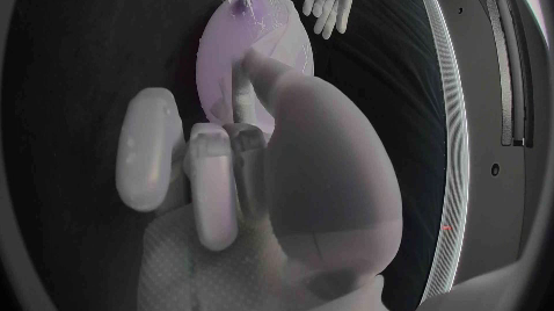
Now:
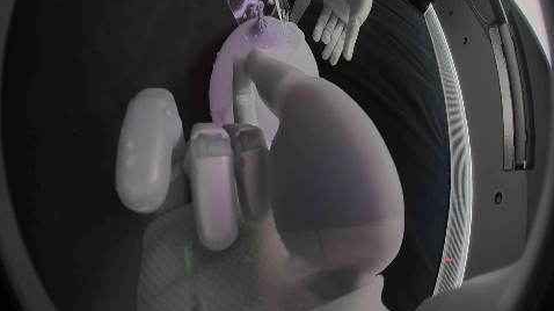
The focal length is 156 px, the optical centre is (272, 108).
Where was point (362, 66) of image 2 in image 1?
[356, 37]
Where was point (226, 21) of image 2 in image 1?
[206, 0]
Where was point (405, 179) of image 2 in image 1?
[402, 149]
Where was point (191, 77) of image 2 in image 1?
[173, 65]
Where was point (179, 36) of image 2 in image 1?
[153, 25]
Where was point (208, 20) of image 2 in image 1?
[184, 2]
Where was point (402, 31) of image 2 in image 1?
[396, 1]
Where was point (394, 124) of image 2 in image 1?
[390, 94]
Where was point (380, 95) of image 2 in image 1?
[375, 66]
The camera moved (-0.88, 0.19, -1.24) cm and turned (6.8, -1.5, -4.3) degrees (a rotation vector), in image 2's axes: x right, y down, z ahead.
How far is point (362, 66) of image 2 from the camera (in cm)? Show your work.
Match in image 1: (356, 37)
Lens distortion: too large to triangulate
Depth by eye ≈ 101.8 cm
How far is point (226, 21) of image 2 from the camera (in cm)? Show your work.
Match in image 1: (206, 0)
Lens distortion: too large to triangulate
Depth by eye ≈ 19.4 cm
